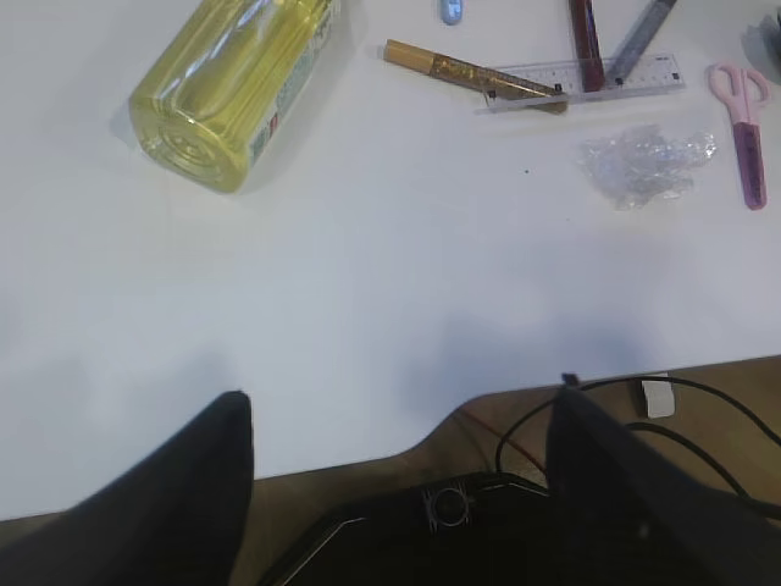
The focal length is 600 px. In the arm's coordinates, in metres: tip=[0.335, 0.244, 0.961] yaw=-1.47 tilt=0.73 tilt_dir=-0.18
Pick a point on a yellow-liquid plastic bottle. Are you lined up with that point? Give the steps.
Yellow-liquid plastic bottle: at (212, 100)
Where the gripper would land, going straight down: (298, 458)
Error right in the image ≈ -0.057 m
Error up in the image ≈ 0.164 m
Image right, in the arm's axes = (cos(yaw), sin(yaw)) = (cos(-1.47), sin(-1.47)) = (0.101, -0.995)
Image up, in the arm's axes = (-sin(yaw), cos(yaw)) = (0.995, 0.101)
Move = error right × image right + error up × image up = -0.057 × (0.101, -0.995) + 0.164 × (0.995, 0.101) = (0.157, 0.073) m
Target = tip + move = (0.335, 0.244) + (0.157, 0.073) = (0.492, 0.317) m
Distance to move = √(0.157² + 0.073²) = 0.173 m
Lined up (within 0.02 m)? 0.173 ≥ 0.02, so no
